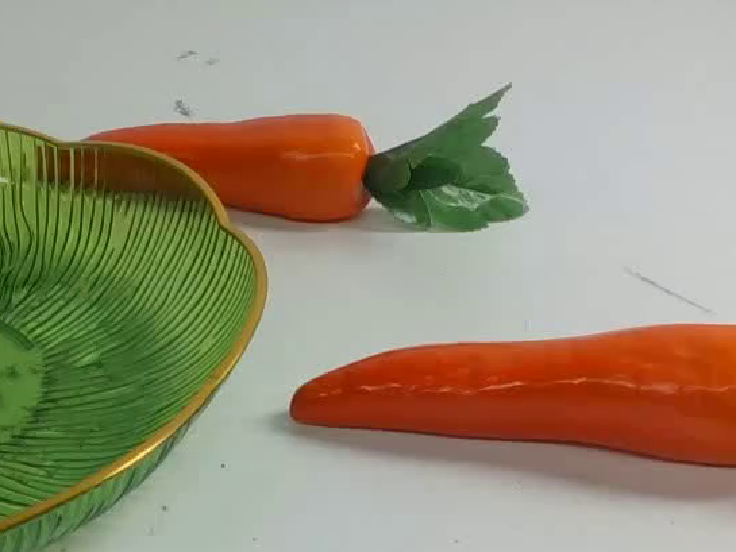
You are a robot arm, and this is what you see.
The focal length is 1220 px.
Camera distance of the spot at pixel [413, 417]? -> 37.5 centimeters.
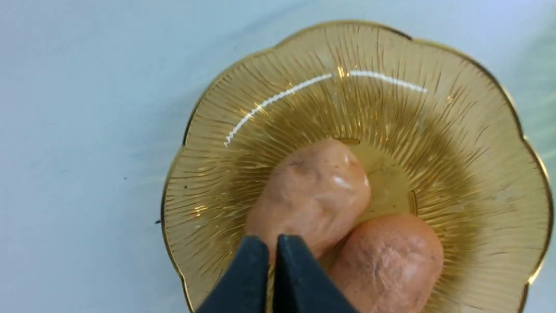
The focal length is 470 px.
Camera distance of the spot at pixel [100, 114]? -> 37.6 centimeters.
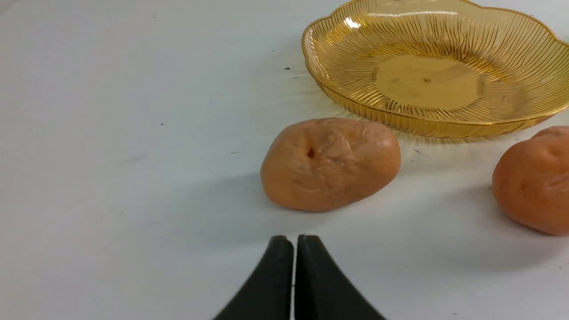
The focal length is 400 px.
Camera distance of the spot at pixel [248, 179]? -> 30.8 centimeters.
